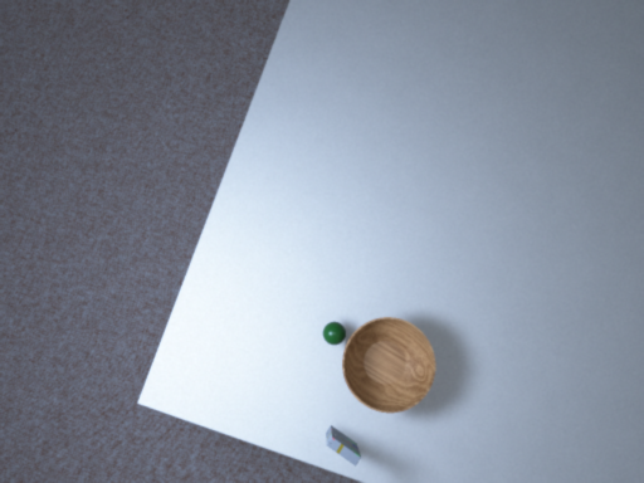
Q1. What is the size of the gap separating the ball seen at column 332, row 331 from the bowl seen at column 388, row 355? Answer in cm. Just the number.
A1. 1.6

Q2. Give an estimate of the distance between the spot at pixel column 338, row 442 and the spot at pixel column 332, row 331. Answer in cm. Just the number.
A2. 18.8

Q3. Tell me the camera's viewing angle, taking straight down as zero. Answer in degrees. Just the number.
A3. 10

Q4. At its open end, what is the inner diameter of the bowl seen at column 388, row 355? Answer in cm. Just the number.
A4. 15.5

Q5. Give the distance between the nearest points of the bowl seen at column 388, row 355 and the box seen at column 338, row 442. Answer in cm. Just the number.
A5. 6.7

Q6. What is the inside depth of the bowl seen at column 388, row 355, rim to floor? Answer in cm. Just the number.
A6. 5.9

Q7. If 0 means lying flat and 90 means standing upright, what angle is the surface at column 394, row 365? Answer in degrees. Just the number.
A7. 0

